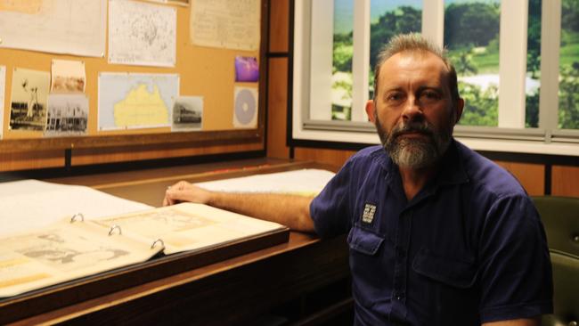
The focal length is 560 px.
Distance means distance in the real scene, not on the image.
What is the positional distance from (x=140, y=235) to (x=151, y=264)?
135mm

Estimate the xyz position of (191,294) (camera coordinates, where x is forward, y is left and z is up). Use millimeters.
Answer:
(1046, 183, -244)

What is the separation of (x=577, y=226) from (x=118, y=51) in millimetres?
1662

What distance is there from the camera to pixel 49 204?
1.45 meters

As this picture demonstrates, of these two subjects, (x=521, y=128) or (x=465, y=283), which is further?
(x=521, y=128)

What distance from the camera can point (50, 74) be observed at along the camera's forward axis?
1.82m

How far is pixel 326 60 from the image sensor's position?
2.74 metres

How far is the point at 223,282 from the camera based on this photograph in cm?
111

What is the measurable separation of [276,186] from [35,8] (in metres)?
0.94

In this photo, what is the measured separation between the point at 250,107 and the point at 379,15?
2.44ft

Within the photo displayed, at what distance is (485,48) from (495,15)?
139mm

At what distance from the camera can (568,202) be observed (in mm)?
1825

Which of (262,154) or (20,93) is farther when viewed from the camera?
(262,154)

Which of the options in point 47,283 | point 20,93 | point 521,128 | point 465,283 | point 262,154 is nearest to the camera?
point 47,283

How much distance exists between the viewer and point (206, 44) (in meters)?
2.37

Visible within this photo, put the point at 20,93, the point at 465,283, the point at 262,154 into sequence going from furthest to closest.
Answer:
1. the point at 262,154
2. the point at 20,93
3. the point at 465,283

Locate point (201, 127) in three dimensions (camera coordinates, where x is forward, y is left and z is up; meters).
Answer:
(2.40, 0.37, 0.15)

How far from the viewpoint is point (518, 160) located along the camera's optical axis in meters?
2.11

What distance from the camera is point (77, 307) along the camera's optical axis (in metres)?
0.88

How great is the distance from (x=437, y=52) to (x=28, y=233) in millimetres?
929

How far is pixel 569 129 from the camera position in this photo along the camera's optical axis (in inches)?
79.7

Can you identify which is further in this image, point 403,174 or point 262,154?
point 262,154

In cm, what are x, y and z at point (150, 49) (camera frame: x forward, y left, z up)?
(214, 53, 43)
